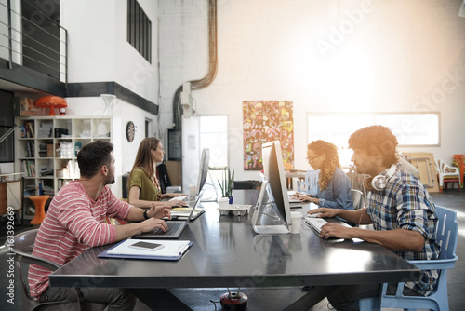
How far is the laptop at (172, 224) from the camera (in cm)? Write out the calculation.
Opposite edges: (135, 237), (202, 194)
Real size ≈ 39.3 cm
Apparent size = √((202 - 135)² + (237 - 194)²) = 80 px
Focal length ≈ 310 px
Depth = focal length × real size / apparent size = 310 × 39.3 / 80 = 152.3 cm
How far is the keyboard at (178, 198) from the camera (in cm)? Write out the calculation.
Opposite edges: (169, 199), (188, 198)
Real size ≈ 17.4 cm
Apparent size = √((188 - 169)² + (199 - 198)²) = 19 px
Depth = focal length × real size / apparent size = 310 × 17.4 / 19 = 283.9 cm
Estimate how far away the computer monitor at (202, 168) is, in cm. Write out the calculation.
Opposite edges: (205, 148), (199, 193)
Real size ≈ 31.8 cm
Apparent size = √((205 - 199)² + (193 - 148)²) = 45 px
Depth = focal length × real size / apparent size = 310 × 31.8 / 45 = 219.1 cm
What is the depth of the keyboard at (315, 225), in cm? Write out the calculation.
Opposite edges: (305, 217), (321, 230)
Real size ≈ 11.2 cm
Apparent size = √((321 - 305)² + (230 - 217)²) = 21 px
Depth = focal length × real size / apparent size = 310 × 11.2 / 21 = 165.3 cm
